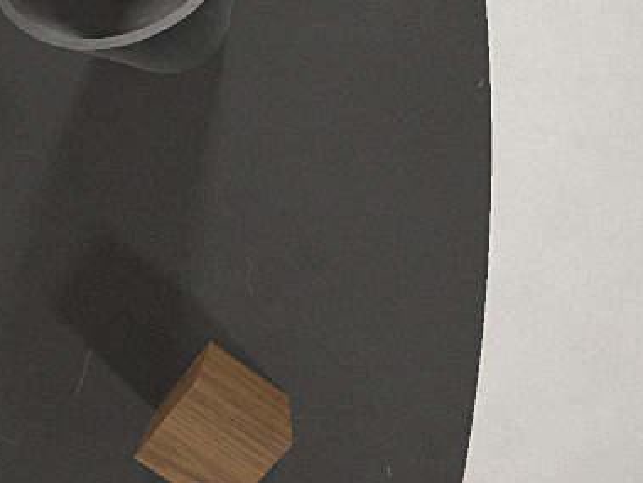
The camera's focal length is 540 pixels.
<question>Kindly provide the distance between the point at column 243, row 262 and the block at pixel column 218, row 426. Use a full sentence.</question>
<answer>Between the point at column 243, row 262 and the block at pixel column 218, row 426, the distance is 7.6 centimeters.</answer>
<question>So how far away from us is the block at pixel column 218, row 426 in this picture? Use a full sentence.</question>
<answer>The block at pixel column 218, row 426 is at a depth of 20.4 centimeters.</answer>
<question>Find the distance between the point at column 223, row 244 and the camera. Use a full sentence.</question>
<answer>The point at column 223, row 244 has a depth from the camera of 24.2 centimeters.</answer>
